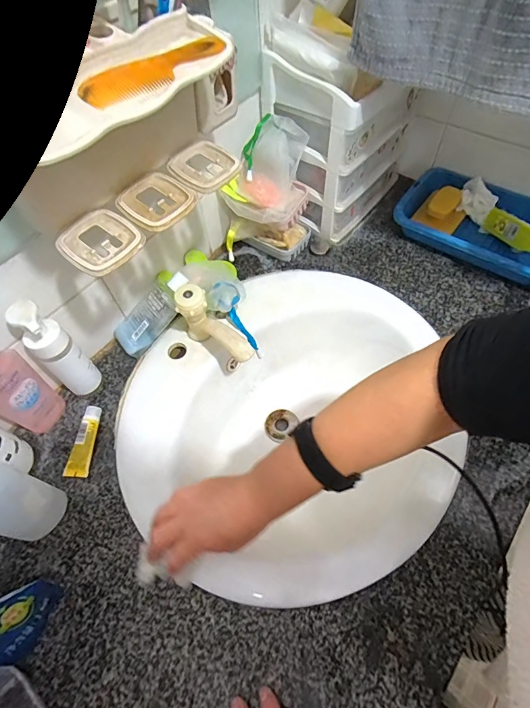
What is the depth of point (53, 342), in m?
0.480
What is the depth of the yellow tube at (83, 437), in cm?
52.6
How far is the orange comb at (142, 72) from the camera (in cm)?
33.0
